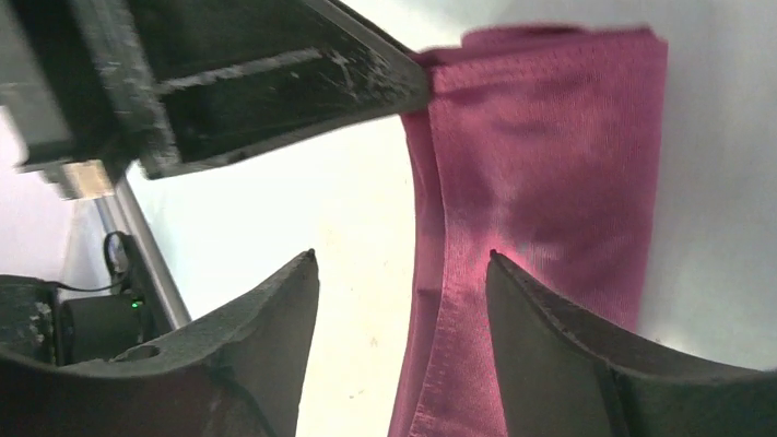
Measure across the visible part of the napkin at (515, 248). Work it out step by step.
Actual size ≈ 8.4 cm
Endpoints: (415, 242), (647, 256)
Size in the image = √((647 − 415)² + (256 − 242)²) = 232 px
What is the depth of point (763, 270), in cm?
12.9
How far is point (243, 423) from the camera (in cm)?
8.0
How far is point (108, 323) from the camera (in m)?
0.403
